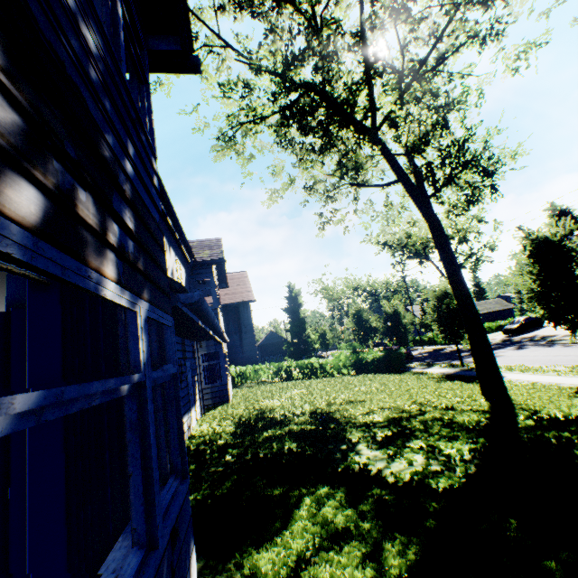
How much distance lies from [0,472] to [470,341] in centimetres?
1314

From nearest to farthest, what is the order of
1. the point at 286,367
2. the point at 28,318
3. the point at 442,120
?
the point at 28,318
the point at 442,120
the point at 286,367

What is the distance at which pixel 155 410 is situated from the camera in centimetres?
275

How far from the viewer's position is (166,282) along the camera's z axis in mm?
3021

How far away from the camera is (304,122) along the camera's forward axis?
48.7 ft

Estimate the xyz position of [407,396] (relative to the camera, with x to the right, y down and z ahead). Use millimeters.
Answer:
(4812, 4337, 11711)

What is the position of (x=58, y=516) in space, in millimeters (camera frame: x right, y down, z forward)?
(-1256, 1236, 1573)

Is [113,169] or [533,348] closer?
[113,169]

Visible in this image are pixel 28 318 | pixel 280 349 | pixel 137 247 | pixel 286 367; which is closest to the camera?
pixel 137 247

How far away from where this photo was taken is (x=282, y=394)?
15.2m

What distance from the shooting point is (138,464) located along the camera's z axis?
176 cm

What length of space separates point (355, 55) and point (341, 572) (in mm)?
12638

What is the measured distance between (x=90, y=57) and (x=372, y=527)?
16.0 feet

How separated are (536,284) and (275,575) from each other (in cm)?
1665

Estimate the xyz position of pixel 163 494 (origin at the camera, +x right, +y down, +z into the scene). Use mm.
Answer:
(-1088, 1787, 2514)

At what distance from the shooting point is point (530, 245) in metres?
13.3

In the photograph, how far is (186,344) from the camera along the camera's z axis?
412 inches

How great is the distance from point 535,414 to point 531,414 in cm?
8

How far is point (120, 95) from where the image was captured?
89.9 inches

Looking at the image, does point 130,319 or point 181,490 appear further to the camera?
point 181,490

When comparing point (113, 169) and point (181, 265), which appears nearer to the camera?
point (113, 169)

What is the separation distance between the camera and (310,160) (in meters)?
17.0

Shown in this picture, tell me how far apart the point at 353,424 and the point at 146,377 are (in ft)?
23.6
